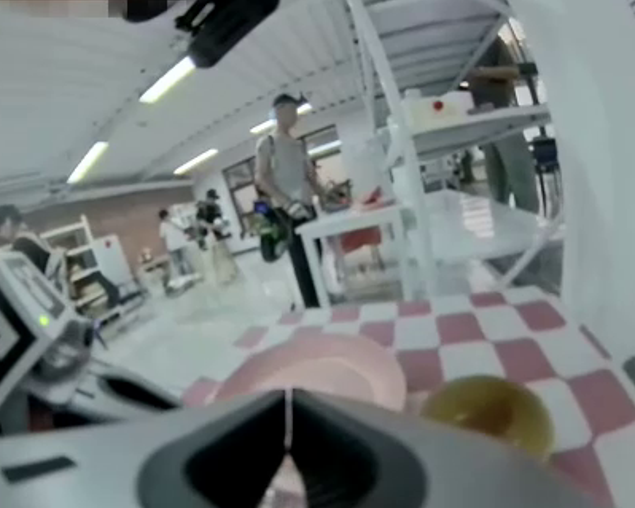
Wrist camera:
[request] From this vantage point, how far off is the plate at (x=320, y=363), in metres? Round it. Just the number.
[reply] 0.35
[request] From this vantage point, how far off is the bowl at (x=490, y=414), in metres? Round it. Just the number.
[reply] 0.18
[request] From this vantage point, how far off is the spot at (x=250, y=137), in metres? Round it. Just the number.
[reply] 4.31
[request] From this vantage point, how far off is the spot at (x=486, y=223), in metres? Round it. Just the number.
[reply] 0.98
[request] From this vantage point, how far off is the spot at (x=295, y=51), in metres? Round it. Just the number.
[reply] 2.76
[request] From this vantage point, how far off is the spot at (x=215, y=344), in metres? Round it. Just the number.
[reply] 1.86
